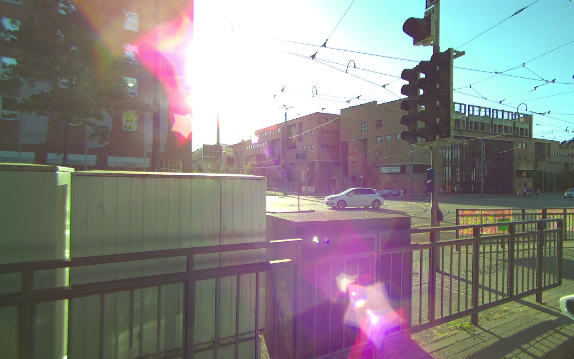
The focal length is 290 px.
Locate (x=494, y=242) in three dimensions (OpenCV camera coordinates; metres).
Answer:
(5.64, 1.60, 8.12)

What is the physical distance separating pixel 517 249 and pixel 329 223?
20.0ft

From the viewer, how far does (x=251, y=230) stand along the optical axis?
9882mm

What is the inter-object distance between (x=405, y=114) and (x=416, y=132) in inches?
14.1

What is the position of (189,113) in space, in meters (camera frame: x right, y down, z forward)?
(-9.35, -6.15, 27.57)

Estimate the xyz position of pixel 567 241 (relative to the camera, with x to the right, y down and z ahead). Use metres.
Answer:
(7.63, 1.58, 8.08)

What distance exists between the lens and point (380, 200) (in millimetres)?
21162

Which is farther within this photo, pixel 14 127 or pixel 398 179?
pixel 398 179

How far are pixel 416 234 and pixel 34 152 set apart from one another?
87.7ft

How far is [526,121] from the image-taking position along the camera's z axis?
76927 mm

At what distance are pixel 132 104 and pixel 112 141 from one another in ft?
46.7

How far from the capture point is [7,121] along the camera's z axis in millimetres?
21393

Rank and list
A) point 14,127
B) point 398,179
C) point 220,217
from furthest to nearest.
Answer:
point 398,179, point 14,127, point 220,217

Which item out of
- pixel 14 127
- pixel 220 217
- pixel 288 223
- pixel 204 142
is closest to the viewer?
pixel 288 223

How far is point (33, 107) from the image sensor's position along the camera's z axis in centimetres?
1160

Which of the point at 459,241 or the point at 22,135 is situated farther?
the point at 22,135

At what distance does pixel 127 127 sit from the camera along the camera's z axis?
25.3m

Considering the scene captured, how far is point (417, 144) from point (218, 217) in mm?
10123

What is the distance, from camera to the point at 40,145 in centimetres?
2225

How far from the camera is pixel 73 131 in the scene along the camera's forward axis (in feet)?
76.3

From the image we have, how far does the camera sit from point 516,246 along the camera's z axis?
291 inches

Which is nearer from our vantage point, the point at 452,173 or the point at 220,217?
the point at 220,217

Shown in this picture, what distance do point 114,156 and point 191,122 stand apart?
695 centimetres
